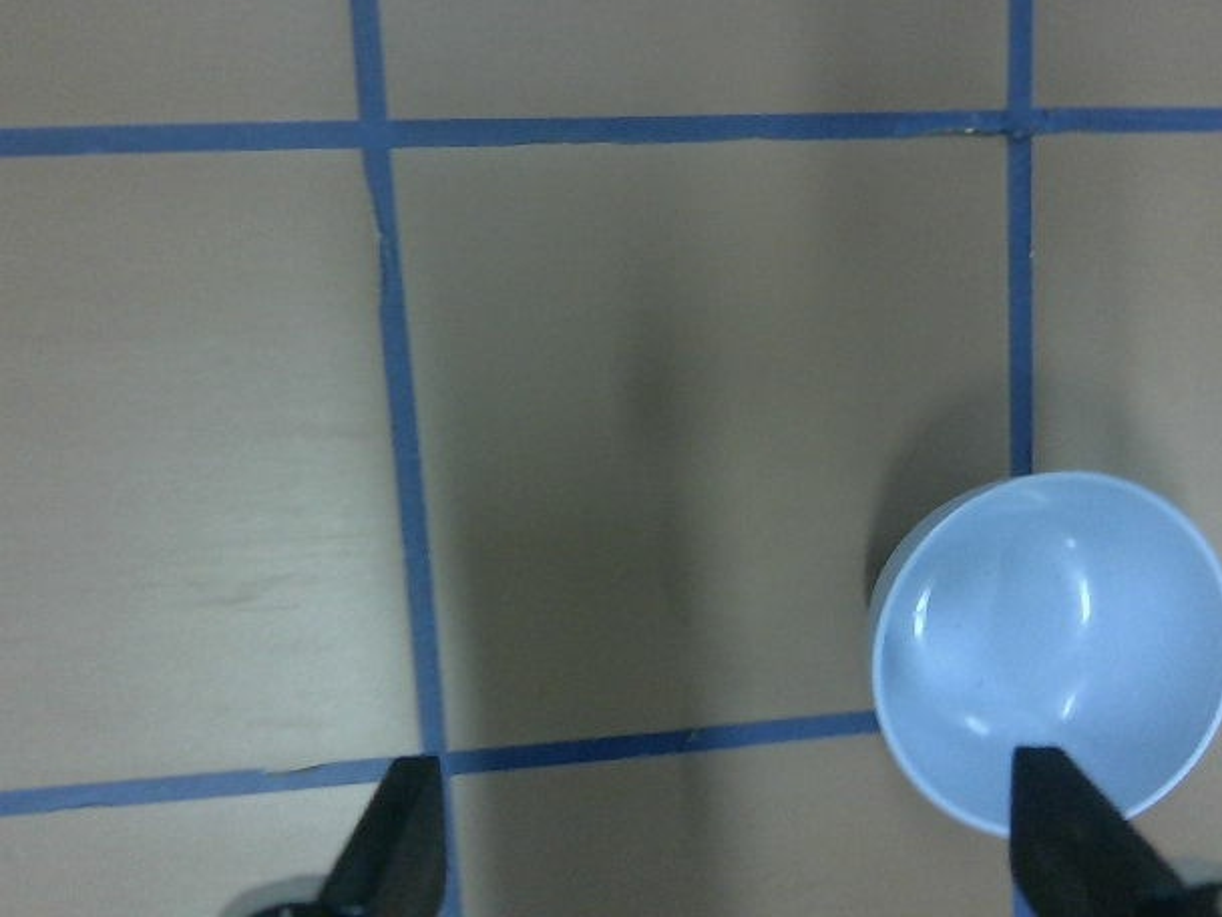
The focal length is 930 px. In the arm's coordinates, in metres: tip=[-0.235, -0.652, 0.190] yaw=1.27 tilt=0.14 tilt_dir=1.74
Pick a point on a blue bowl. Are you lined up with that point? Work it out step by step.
Blue bowl: at (1056, 610)
Where the gripper would land: (620, 562)
Offset right in the image ≈ 0.174 m
Offset up in the image ≈ -0.025 m
Image right, in the arm's axes = (cos(yaw), sin(yaw)) = (cos(1.27), sin(1.27)) = (0.296, 0.955)
Image up, in the arm's axes = (-sin(yaw), cos(yaw)) = (-0.955, 0.296)
Move = offset right × image right + offset up × image up = 0.174 × (0.296, 0.955) + (-0.025) × (-0.955, 0.296) = (0.075, 0.159) m
Goal = tip + move = (-0.235, -0.652) + (0.075, 0.159) = (-0.160, -0.493) m
Length of the move = √(0.075² + 0.159²) = 0.176 m
Lined up (within 0.02 m)? 0.176 ≥ 0.02, so no
